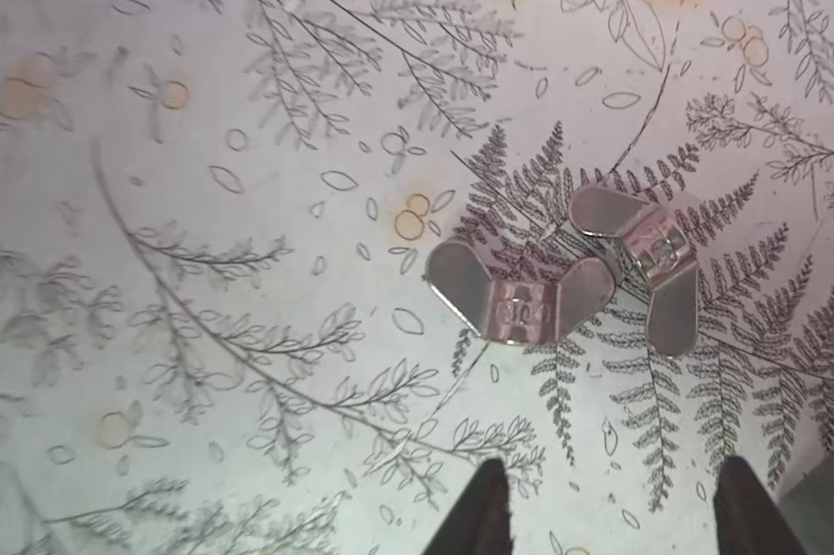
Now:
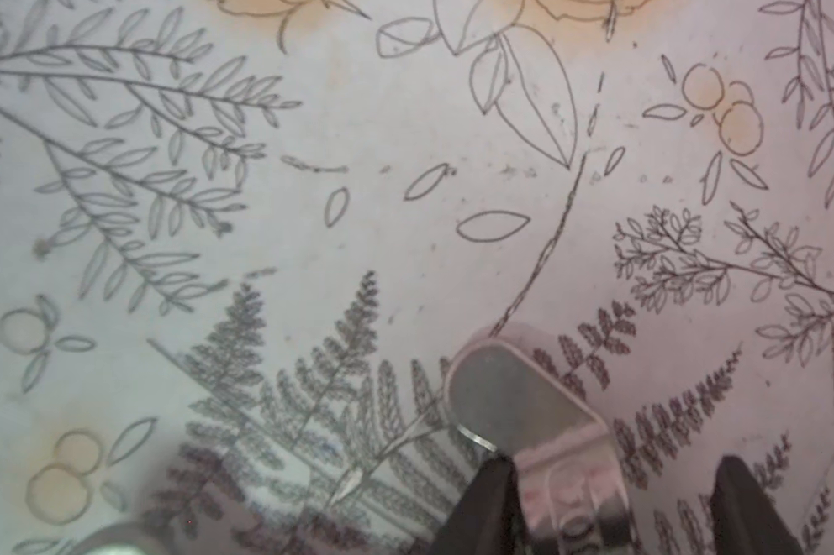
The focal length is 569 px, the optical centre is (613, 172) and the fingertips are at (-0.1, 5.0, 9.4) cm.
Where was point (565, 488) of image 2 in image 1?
[650, 231]
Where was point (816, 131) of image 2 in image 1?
[799, 54]
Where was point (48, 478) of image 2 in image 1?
[403, 217]
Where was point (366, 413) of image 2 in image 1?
[557, 194]
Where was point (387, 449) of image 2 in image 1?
[568, 214]
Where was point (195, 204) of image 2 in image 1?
[472, 84]
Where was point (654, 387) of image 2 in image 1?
[710, 191]
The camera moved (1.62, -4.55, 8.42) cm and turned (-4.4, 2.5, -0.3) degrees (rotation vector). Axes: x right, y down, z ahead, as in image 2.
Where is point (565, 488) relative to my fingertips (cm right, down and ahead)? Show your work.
Match in image 1: (650, 231)
Lens distortion: small
Without the rotation = (650, 231) rotated by (4.4, -2.5, 0.3) degrees = (625, 187)
Disparity in y = 187 - 488 = -301 px
Pixels from centre = 187 - 172 = 15 px
Depth = (focal length * move down - pixels from centre * move ahead) / disparity = (569 * (-4.55) - 15 * 8.42) / (-301) = (-2588.95 - 126.3) / (-301) = -2715.25 / (-301) = 9.0 cm
Right of the camera: about -0.7 cm
Down from the camera: about 4.7 cm
From the fingertips = (right, down, depth) - fingertips = (-0.7, 4.7, 9.0) - (-0.1, 5.0, 9.4) = (-0.6, -0.3, -0.4) cm
If I closed now, would that point be between the fingertips? yes
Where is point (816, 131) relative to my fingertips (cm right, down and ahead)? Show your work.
Match in image 1: (799, 54)
Lens distortion: small, but non-square pixels can throw off triangulation
Depth by eye: about 11.3 cm
Right of the camera = (x - centre x) * depth / focal length = (816 - 613) * 11.3 / 569 = 4.0 cm
Down from the camera = (y - centre y) * depth / focal length = (131 - 172) * 11.3 / 569 = -0.8 cm
From the fingertips = (right, down, depth) - fingertips = (4.0, -0.8, 11.3) - (-0.1, 5.0, 9.4) = (4.1, -5.8, 1.9) cm
If I closed now, would that point be between the fingertips? no
